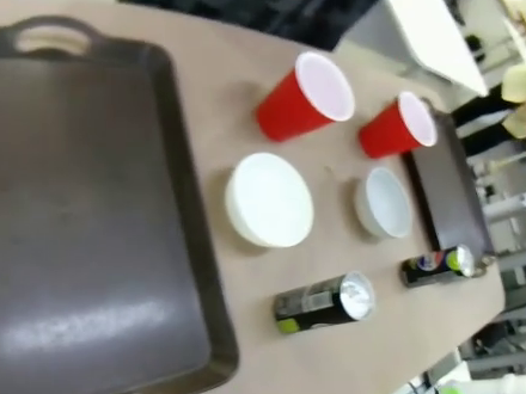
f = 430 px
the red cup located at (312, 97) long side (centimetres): 12.0
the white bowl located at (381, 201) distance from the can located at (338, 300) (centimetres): 27.9
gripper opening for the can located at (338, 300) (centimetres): 4.7
